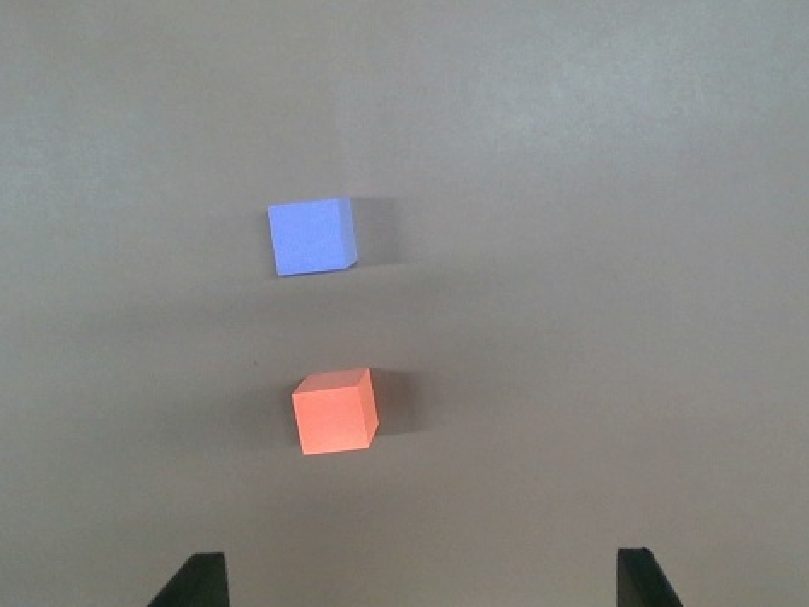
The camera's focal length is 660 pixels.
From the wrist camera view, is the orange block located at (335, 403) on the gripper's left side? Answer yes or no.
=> yes
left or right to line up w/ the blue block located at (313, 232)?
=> left
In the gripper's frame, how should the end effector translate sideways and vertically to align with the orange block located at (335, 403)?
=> 10.3 centimetres left / 6.3 centimetres down
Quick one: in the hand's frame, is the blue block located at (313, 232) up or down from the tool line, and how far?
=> 8.8 centimetres up
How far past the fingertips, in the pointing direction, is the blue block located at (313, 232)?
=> ~40.6 centimetres
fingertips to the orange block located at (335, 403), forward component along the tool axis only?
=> ~42.5 centimetres
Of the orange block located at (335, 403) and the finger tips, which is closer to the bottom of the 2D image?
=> the finger tips
